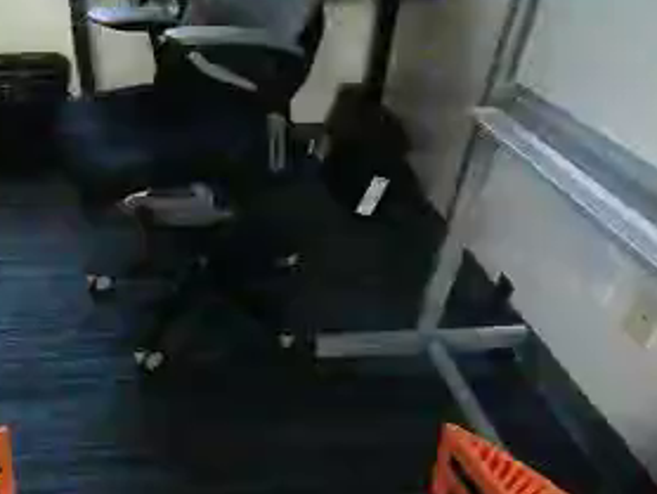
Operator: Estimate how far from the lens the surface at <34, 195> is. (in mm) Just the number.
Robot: 1979
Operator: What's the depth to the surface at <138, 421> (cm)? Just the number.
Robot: 119.3
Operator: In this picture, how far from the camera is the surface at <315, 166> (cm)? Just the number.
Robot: 245.9
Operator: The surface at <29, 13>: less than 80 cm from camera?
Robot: No
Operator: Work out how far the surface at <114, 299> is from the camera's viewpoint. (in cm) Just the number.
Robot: 154.6
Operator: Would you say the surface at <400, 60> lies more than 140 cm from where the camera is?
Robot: Yes
